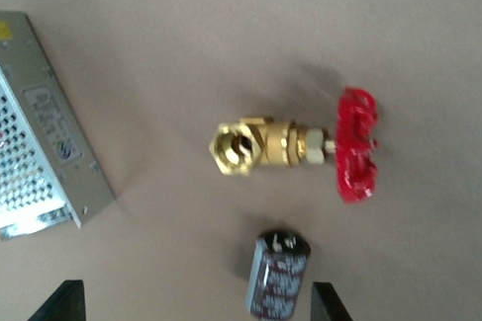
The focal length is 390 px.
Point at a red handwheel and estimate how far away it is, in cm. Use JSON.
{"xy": [356, 145], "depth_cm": 15.7}
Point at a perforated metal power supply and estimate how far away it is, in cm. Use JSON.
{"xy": [0, 124], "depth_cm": 21.7}
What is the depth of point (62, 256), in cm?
28.7
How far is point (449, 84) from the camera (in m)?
0.180
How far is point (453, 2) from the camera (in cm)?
16.9
